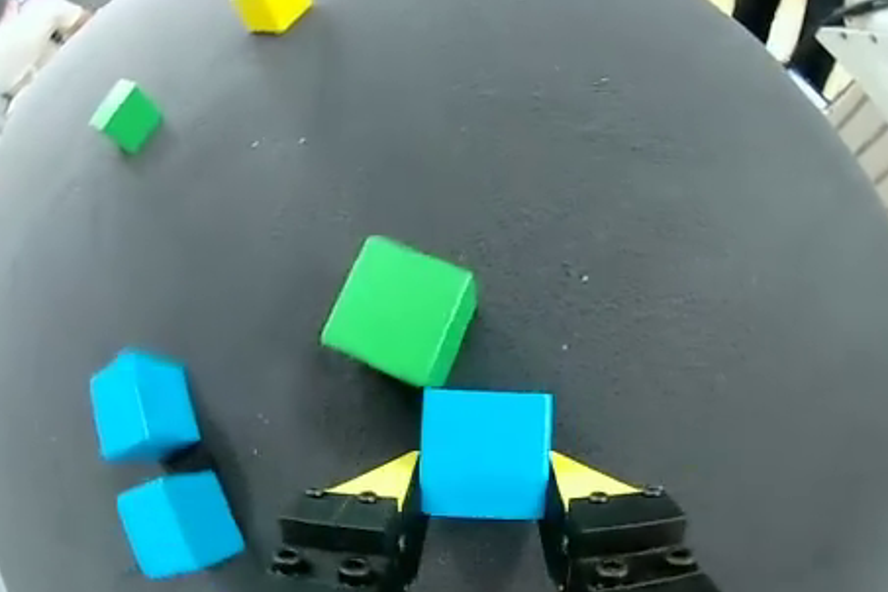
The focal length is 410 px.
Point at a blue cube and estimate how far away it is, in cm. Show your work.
Location: (483, 453)
Edges: (420, 452), (550, 458)
Apparent size = sqrt((550 - 420)**2 + (458 - 452)**2) = 130 px
Physical size ~ 3.0 cm
Depth = focal length * physical size / apparent size = 410 * 3.0 / 130 = 9.5 cm
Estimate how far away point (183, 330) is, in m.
0.132
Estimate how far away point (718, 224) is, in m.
0.136
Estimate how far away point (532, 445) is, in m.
0.090
